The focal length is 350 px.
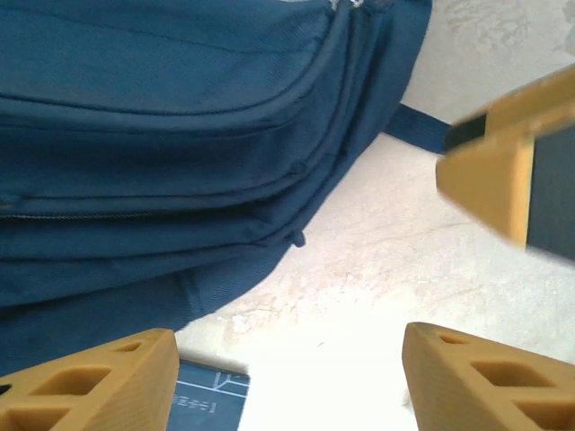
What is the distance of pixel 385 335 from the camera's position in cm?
21.2

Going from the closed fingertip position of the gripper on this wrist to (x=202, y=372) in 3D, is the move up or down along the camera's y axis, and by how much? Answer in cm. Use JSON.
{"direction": "down", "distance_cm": 4.7}

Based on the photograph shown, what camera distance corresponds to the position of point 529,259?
242mm

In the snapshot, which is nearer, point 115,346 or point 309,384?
point 115,346

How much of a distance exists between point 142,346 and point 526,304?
25.4 centimetres

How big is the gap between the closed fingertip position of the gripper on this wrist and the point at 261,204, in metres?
0.097

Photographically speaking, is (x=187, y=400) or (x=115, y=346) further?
(x=187, y=400)

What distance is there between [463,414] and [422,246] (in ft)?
0.558

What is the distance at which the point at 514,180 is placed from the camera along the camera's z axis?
0.098m

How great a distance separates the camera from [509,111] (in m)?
0.100

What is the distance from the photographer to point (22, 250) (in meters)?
0.141

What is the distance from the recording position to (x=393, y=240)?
0.220 meters

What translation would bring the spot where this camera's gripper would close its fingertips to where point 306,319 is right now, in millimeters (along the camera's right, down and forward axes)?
(11, 25, 110)

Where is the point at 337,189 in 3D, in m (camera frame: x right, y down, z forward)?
(0.032, -0.016, 0.216)

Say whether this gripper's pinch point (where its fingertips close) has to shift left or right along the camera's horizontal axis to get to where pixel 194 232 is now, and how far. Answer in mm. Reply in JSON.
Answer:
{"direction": "left", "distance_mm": 45}

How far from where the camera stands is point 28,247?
141 millimetres

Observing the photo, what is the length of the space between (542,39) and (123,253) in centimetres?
32.5

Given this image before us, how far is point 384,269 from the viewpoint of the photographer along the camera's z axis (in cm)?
21.7

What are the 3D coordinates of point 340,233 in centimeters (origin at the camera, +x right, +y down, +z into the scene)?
(3.4, 1.1, 21.4)

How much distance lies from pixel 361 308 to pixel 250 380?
76mm

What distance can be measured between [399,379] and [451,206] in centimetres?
11.4

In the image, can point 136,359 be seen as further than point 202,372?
No

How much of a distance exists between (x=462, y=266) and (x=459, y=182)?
0.145 metres

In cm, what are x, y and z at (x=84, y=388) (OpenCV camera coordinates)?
(-4.2, 3.7, 7.4)

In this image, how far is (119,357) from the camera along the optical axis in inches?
2.95
